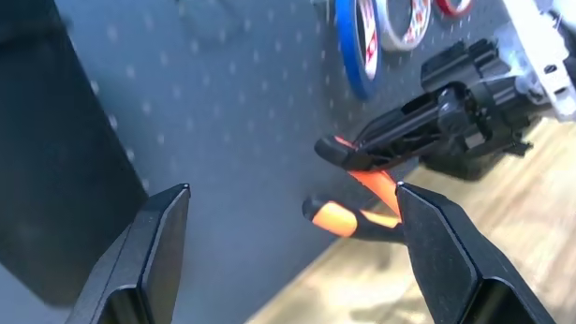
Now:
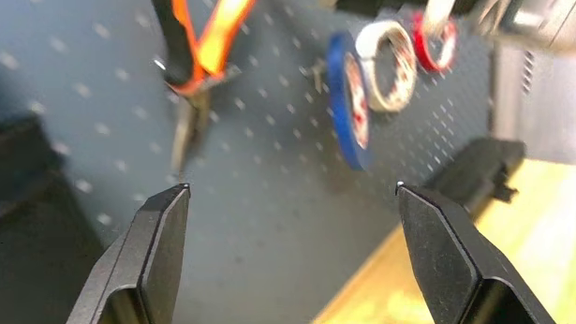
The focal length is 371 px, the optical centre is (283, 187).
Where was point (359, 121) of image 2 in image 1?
[369, 54]
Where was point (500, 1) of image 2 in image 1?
out of view
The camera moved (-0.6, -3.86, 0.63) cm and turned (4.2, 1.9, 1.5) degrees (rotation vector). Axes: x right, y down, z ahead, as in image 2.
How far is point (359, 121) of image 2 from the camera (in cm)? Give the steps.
Match in image 1: (369, 54)
Lens distortion: small
Without the rotation = (369, 54) rotated by (-4.2, -1.9, -1.5) degrees = (351, 83)
Shift in y = 83 - 121 = -38 px
Pixels from centre = 83 - 187 = -104 px
Depth = (focal length × move down - pixels from centre × move ahead) / shift = (371 × (-3.86) - (-104) × 0.63) / (-38) = (-1432.06 - (-65.52)) / (-38) = -1366.54 / (-38) = 36.0 cm
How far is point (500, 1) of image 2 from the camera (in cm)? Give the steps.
Match in image 1: out of view, so can't triangulate
Depth ≈ 16.5 cm
